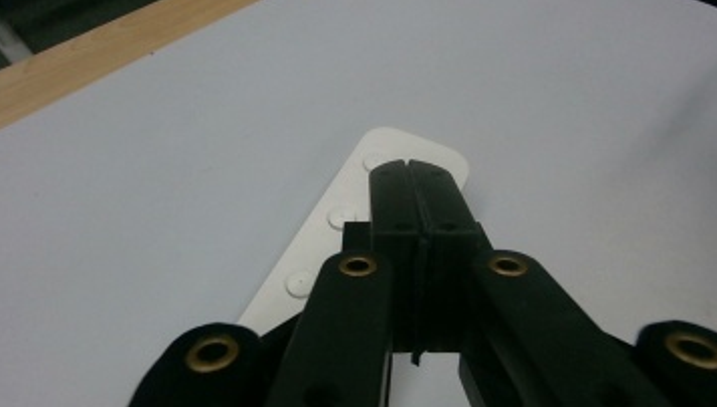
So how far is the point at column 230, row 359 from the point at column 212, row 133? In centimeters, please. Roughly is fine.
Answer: 28 centimeters
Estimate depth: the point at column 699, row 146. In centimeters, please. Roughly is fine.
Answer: 30 centimeters
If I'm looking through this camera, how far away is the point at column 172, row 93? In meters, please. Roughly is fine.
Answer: 0.35 meters
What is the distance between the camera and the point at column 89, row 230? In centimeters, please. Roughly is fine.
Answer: 27 centimeters
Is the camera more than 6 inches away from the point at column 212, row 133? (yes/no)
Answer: yes
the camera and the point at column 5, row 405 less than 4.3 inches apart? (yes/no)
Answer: no
